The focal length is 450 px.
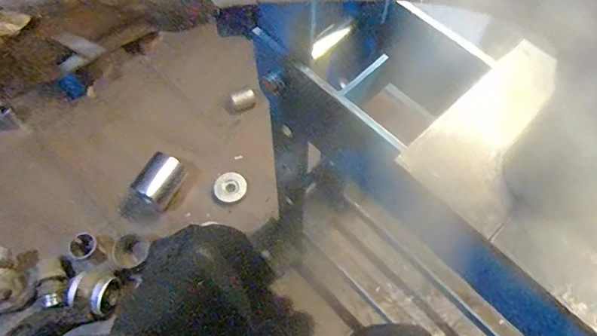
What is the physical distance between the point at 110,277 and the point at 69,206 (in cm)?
35.4

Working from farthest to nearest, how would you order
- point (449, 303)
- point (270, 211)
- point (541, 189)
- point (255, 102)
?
point (255, 102)
point (270, 211)
point (449, 303)
point (541, 189)

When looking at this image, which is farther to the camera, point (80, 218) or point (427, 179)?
point (80, 218)

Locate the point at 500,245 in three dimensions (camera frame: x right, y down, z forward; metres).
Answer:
(0.159, 0.062, 0.355)

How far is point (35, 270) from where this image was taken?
0.917 m

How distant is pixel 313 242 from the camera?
969 mm

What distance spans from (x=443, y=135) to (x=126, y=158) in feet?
3.057

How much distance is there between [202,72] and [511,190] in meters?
0.956

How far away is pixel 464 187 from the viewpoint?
37.8 cm

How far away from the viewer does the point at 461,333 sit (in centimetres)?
92.0

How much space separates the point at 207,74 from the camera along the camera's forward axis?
3.886 ft

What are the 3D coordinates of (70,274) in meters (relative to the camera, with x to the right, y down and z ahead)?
(-0.473, 0.221, 0.934)

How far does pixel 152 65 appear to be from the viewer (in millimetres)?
1195

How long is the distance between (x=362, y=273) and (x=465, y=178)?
62.0cm

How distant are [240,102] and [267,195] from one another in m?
0.264

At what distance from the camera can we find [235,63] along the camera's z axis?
1174mm

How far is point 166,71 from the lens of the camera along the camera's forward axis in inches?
47.16

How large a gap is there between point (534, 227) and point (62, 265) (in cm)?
90.2

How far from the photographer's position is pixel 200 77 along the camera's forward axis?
1185 millimetres

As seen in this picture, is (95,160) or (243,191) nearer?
(243,191)

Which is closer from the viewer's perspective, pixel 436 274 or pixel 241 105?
pixel 436 274

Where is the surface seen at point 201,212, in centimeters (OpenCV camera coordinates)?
(-21.8, 10.1, 101.5)

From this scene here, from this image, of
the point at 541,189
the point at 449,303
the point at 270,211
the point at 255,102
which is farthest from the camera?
the point at 255,102
